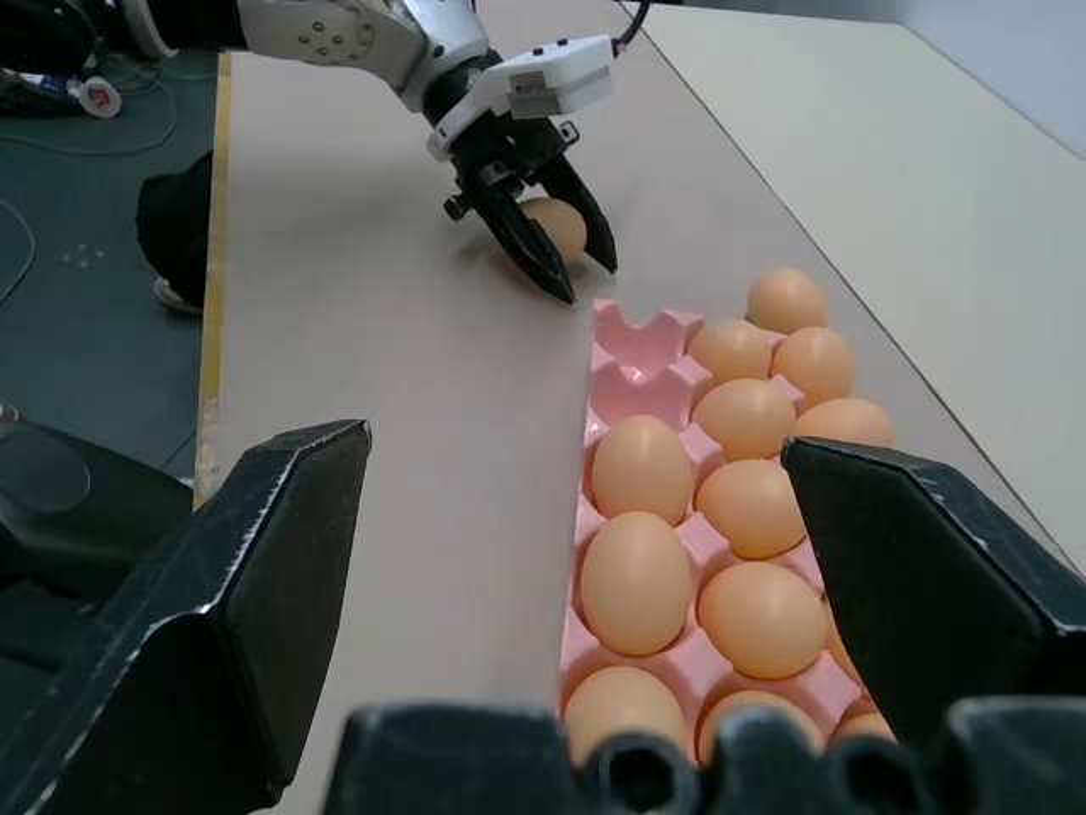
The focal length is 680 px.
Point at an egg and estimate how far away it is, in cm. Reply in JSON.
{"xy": [764, 618], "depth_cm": 22.1}
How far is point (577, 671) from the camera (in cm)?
21.8
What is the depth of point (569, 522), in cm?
28.9
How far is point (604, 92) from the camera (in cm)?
32.5
